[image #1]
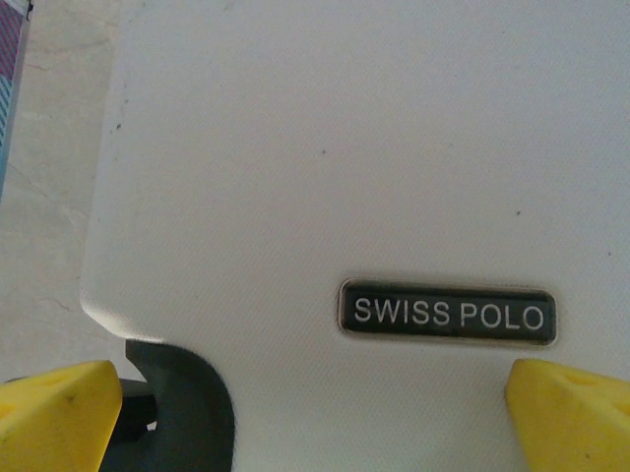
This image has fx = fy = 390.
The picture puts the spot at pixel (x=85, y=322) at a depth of 0.35 metres.
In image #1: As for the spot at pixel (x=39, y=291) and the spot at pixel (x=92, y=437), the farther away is the spot at pixel (x=39, y=291).
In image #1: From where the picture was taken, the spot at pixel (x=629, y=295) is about 0.09 metres away.
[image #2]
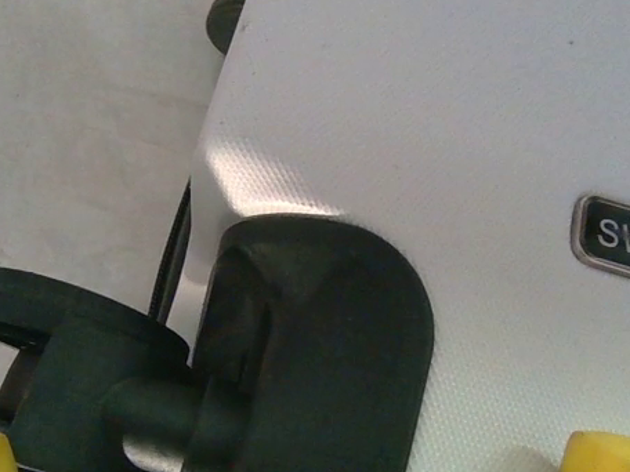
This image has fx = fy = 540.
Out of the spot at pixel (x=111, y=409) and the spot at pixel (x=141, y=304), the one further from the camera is the spot at pixel (x=141, y=304).
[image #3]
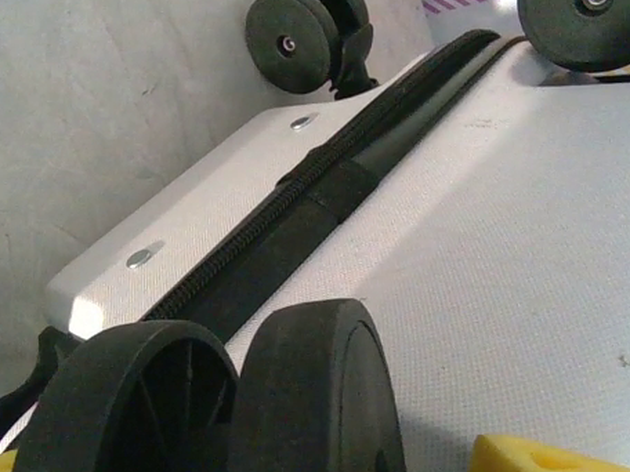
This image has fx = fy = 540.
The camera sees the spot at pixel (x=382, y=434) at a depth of 0.09 metres.
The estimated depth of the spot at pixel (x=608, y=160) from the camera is 0.16 metres.
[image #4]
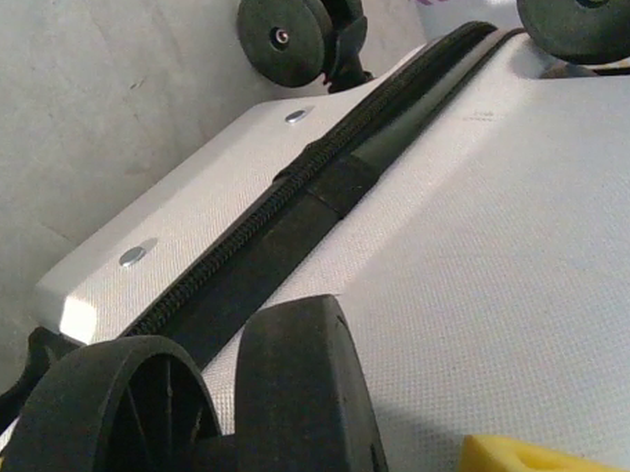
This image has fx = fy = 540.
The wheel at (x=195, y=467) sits 0.08 metres from the camera.
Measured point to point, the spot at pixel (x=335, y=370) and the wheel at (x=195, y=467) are 0.03 metres apart.
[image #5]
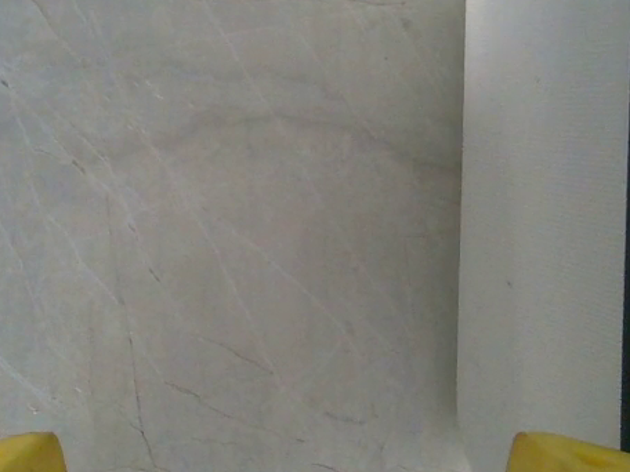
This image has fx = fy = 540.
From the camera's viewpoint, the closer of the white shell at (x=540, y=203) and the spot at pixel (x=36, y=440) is the spot at pixel (x=36, y=440).
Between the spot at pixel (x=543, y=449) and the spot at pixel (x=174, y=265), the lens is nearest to the spot at pixel (x=543, y=449).
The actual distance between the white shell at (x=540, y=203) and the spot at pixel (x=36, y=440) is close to 0.12 metres.
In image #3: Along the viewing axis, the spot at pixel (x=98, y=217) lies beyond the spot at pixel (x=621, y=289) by 0.13 metres.
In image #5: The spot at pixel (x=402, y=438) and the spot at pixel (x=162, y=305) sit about 0.09 metres from each other.
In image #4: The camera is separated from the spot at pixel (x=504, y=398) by 0.10 metres.
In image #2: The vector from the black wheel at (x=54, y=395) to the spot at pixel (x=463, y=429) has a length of 0.08 metres.
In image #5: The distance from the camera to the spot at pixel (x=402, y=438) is 0.18 metres.
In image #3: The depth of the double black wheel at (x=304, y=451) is 0.06 metres.
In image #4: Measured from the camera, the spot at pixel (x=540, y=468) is 0.08 metres away.
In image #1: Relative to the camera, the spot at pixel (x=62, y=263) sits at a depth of 0.36 metres.
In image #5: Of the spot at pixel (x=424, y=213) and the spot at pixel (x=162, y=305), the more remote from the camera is the spot at pixel (x=424, y=213).
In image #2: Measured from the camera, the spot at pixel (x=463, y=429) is 0.10 metres away.
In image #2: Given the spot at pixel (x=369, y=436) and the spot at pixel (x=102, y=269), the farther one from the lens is the spot at pixel (x=102, y=269).
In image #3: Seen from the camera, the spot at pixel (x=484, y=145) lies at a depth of 0.18 metres.
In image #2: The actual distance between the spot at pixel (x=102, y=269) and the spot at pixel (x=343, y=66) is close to 0.25 metres.
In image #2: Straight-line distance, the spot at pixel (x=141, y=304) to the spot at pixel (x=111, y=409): 0.22 metres.
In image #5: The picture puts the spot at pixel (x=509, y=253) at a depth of 0.15 metres.
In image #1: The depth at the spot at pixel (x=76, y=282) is 0.36 metres.
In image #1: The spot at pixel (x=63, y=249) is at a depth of 0.36 metres.
